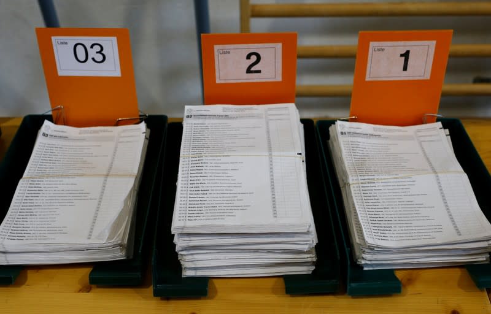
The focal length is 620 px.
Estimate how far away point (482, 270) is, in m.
0.956
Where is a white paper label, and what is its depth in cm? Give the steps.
Location: (400, 61)
Opposite edges: (366, 64), (433, 57)
Apparent span = sqrt((433 - 366)**2 + (64 - 57)**2) = 67 px
Real span ~ 11.6 cm
Distance = focal length * real span / apparent span = 620 * 11.6 / 67 = 107.3 cm
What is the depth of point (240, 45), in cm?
106.3
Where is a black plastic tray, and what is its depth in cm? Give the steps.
Location: (200, 284)
Opposite edges: (156, 231), (332, 231)
Apparent span = 332 - 156 = 176 px
Real span ~ 28.1 cm
Distance = focal length * real span / apparent span = 620 * 28.1 / 176 = 99.0 cm
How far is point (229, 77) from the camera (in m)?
1.094
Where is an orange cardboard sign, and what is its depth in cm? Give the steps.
Location: (399, 75)
Opposite edges: (358, 121), (442, 30)
Apparent span = sqrt((442 - 358)**2 + (121 - 30)**2) = 124 px
Real span ~ 21.7 cm
Distance = focal length * real span / apparent span = 620 * 21.7 / 124 = 108.5 cm
